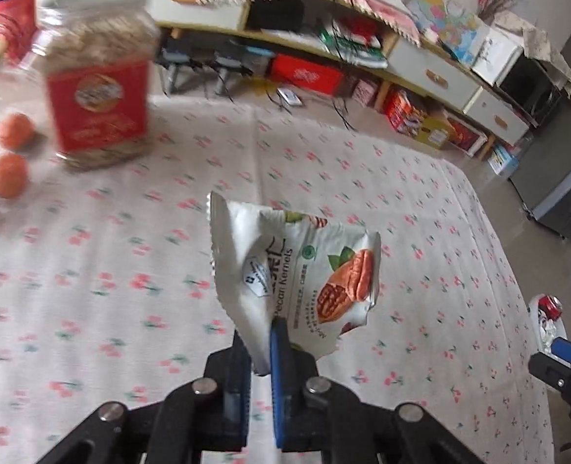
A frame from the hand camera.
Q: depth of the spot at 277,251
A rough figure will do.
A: About 5 in.
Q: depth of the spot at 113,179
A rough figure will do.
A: About 9 in.
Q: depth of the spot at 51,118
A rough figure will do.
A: About 6 in.
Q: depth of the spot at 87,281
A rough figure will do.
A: About 7 in.
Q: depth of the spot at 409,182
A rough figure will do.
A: About 14 in.
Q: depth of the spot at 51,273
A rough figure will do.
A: About 6 in.
